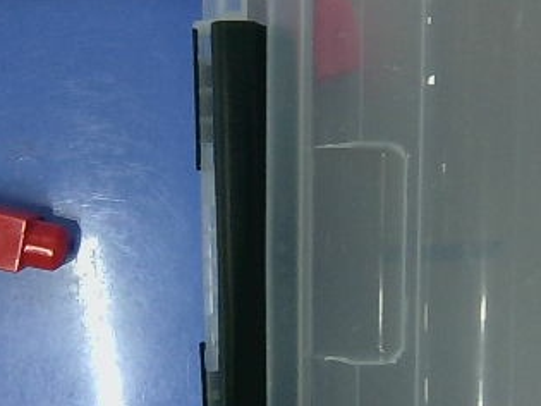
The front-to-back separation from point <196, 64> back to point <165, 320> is 0.17 metres.
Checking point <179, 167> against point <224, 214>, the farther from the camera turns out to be point <179, 167>.
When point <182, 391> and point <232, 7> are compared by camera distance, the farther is point <182, 391>.
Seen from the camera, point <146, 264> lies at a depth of 0.47 metres.
